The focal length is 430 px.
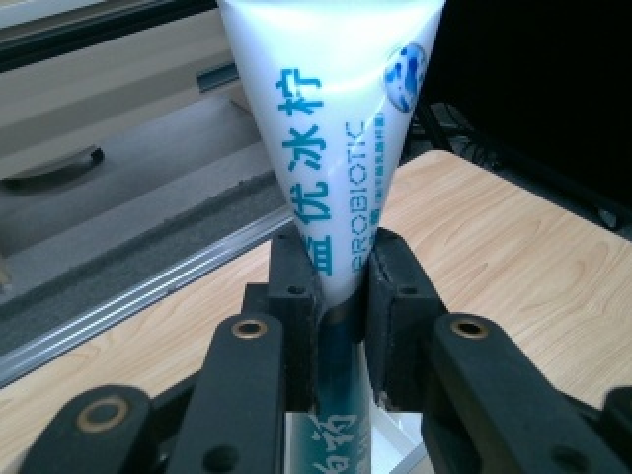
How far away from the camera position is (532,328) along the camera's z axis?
400 millimetres

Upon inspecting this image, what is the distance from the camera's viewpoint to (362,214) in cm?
8.5

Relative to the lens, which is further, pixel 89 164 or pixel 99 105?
pixel 89 164

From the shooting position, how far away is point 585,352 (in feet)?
1.25

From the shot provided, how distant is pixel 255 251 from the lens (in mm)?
486

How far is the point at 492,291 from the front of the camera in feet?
1.42

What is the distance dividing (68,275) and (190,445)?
1.43m

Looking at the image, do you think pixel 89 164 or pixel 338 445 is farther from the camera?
pixel 89 164

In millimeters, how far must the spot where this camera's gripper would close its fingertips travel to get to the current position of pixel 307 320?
36

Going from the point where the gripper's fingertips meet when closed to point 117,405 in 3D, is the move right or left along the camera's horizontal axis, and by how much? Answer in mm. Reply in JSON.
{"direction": "left", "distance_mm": 30}

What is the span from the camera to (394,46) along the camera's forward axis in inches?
2.84

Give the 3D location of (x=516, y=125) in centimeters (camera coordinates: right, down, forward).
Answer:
(57.2, -32.0, 125.7)

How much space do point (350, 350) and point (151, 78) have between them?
132.5 cm

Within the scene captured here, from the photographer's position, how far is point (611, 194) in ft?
3.67

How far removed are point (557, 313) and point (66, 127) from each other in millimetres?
1236

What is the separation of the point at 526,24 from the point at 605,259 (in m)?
0.84

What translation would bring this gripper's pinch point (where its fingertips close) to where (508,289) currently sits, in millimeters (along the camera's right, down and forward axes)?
(185, 45, 320)

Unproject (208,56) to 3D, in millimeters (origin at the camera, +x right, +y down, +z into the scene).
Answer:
(-335, -561, 1301)

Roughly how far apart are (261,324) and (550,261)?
457mm

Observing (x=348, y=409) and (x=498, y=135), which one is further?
(x=498, y=135)

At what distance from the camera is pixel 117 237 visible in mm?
1364

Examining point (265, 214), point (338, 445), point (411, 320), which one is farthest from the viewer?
point (265, 214)

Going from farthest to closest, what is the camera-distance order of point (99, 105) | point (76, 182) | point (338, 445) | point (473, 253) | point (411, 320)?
point (76, 182) → point (99, 105) → point (473, 253) → point (338, 445) → point (411, 320)

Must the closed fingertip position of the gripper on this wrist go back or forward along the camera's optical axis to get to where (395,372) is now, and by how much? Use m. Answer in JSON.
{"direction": "back", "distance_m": 0.031}

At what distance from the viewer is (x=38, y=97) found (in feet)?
3.49

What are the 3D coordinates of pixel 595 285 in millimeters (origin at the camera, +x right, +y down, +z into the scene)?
(271, 47, 432)

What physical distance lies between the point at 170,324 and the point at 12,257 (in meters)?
1.23
